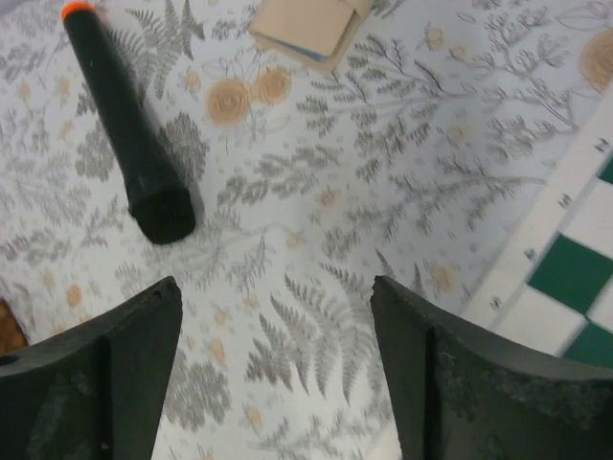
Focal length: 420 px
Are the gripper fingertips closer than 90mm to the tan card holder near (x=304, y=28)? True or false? false
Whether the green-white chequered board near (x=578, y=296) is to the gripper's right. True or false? true
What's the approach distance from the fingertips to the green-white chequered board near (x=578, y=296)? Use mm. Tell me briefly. The green-white chequered board near (x=578, y=296): 47mm.
